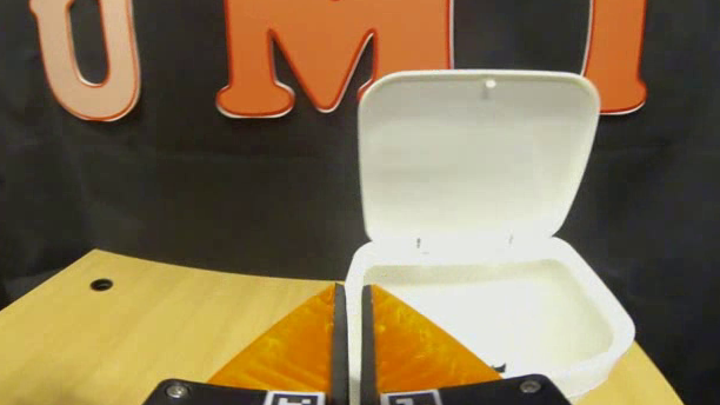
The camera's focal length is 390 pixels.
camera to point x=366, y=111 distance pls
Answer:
221 mm
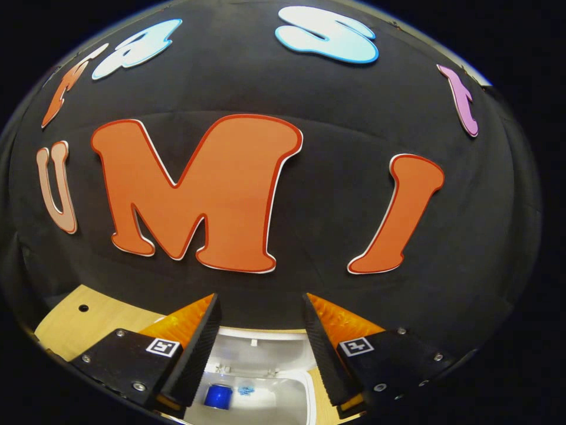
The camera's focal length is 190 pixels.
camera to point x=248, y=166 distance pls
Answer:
214 mm
